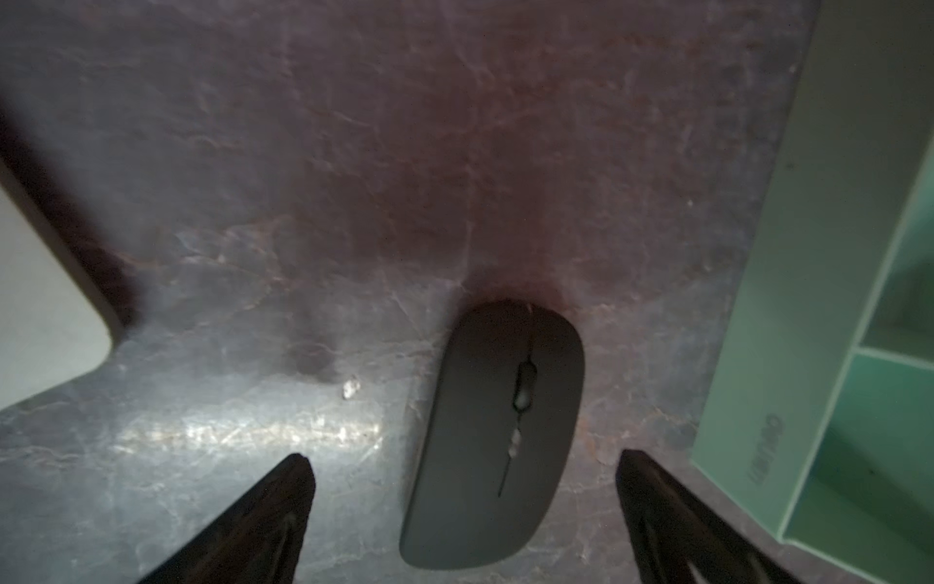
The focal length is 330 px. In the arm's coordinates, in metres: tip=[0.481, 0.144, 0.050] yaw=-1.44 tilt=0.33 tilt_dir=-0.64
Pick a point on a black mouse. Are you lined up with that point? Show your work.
Black mouse: pixel (511, 380)
Going straight down, the gripper lands at: (448, 420)
Offset right in the picture ≈ 0.024 m
Offset up in the picture ≈ 0.012 m
Picture right, in the arm's axes = (cos(yaw), sin(yaw)) = (cos(-1.44), sin(-1.44)) = (0.130, -0.991)
Picture up, in the arm's axes = (-sin(yaw), cos(yaw)) = (0.991, 0.130)
Move = offset right * picture right + offset up * picture up = 0.024 * (0.130, -0.991) + 0.012 * (0.991, 0.130) = (0.015, -0.022) m
Target = tip + move = (0.481, 0.144) + (0.015, -0.022) = (0.496, 0.122) m
Length of the move = sqrt(0.015^2 + (-0.022)^2) = 0.027 m
Lined up (within 0.02 m)? 0.027 >= 0.02, so no
